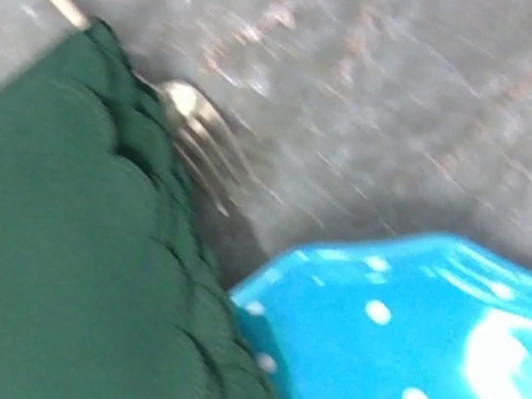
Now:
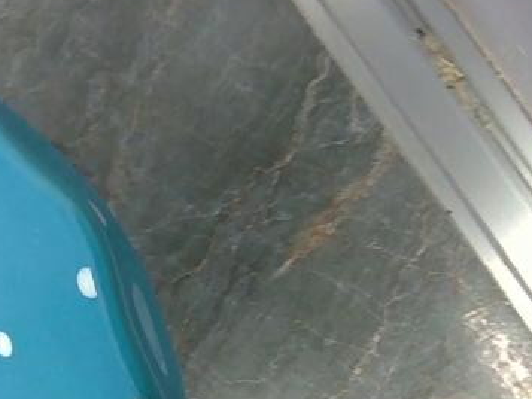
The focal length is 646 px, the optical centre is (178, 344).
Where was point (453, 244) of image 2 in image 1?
out of view
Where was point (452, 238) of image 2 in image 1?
out of view
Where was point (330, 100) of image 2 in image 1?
out of view
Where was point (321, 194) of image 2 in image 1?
out of view
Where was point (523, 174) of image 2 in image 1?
out of view
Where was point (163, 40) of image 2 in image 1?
out of view
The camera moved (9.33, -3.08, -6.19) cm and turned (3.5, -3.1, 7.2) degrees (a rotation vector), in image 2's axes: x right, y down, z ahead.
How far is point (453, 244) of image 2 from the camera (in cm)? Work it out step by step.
Same point in image 1: out of view, so can't triangulate
Estimated depth ≈ 25.1 cm
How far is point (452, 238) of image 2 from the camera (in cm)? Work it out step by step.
Same point in image 1: out of view, so can't triangulate
Estimated depth ≈ 25.0 cm
